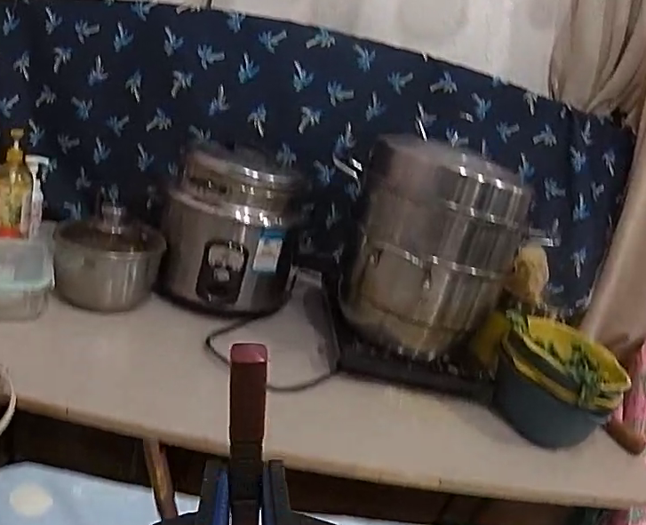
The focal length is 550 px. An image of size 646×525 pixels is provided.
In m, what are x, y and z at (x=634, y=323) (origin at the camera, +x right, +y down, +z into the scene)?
(0.732, 0.117, 1.119)

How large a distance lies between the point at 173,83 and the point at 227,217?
15.00 inches

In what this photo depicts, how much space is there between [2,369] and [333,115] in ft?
2.563

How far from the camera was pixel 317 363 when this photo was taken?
33.62 inches

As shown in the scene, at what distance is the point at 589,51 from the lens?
3.648 ft

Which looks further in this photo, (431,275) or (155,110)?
(155,110)

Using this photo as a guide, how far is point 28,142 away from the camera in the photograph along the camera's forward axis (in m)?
1.062

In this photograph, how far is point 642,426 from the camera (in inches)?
36.79

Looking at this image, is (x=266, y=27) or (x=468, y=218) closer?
(x=468, y=218)

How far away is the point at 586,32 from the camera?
1.110 m

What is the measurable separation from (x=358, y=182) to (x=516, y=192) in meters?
0.412

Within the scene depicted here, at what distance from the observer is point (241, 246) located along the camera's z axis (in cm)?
85.5

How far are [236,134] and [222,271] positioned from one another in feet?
1.154

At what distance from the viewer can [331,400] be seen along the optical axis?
76.3 cm

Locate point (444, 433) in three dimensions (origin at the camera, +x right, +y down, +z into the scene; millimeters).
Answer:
(184, 245, 762)

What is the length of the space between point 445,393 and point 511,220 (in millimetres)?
303

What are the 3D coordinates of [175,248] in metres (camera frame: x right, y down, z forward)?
(-0.241, -0.026, 0.878)

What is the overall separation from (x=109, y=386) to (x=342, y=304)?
0.422 m

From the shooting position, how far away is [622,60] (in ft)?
3.479

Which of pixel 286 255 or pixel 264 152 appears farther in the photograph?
pixel 264 152

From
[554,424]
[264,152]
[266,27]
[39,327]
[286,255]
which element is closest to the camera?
[39,327]

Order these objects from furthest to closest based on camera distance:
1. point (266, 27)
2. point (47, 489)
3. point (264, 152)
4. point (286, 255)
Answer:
point (264, 152)
point (266, 27)
point (286, 255)
point (47, 489)

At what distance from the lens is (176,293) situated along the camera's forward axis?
88.8cm
